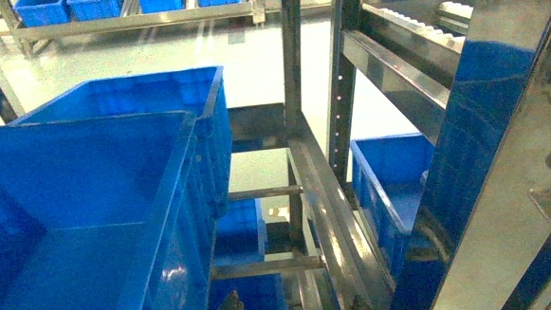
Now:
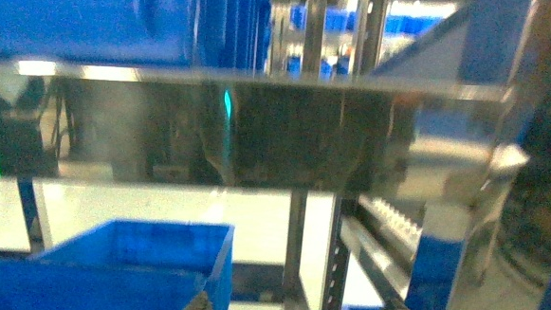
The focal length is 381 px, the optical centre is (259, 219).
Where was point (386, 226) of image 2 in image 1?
[398, 30]
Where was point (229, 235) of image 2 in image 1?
[217, 74]
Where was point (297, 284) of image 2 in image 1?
[300, 123]
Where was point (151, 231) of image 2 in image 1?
[132, 87]
